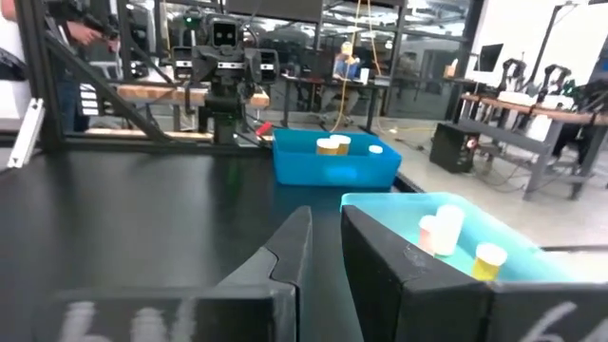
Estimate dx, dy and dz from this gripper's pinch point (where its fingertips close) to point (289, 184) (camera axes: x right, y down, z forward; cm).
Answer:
(-3.5, 1.3, 49.0)

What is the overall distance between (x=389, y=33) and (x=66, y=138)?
16.512 ft

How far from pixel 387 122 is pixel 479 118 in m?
1.751

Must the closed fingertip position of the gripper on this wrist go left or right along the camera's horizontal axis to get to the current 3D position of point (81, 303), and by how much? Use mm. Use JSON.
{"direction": "left", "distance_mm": 35}

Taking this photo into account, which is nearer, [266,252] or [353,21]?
[266,252]

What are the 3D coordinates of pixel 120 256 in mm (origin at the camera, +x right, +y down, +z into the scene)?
(-211, 103, 354)

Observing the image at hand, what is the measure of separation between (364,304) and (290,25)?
5.207 metres

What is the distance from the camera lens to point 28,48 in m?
0.585

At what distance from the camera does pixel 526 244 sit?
1.138 feet

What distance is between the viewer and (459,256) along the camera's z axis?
1.375 ft

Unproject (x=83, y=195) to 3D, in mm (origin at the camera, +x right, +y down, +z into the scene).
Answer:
(-345, 42, 480)

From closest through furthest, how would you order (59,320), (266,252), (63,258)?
1. (59,320)
2. (266,252)
3. (63,258)

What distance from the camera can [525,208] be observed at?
2.721 m

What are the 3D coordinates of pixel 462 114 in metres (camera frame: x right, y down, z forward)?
(1.988, -0.673, 3.792)

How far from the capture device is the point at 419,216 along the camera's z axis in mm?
453

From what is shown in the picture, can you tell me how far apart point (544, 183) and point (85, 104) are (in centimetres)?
378.4

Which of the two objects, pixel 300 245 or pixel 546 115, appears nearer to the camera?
pixel 300 245

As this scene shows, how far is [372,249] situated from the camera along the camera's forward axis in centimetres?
7.3

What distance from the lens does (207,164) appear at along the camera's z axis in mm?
657

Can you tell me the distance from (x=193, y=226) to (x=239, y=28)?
359 millimetres

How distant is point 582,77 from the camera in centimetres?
308.7

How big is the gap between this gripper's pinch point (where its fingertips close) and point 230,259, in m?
0.293

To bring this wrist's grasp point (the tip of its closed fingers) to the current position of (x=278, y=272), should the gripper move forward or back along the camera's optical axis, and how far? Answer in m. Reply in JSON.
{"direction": "back", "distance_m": 0.047}

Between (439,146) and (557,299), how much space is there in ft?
12.878

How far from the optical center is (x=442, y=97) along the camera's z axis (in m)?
5.222

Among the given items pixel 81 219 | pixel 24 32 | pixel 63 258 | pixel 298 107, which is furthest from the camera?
pixel 298 107

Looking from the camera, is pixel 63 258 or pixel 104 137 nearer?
pixel 63 258
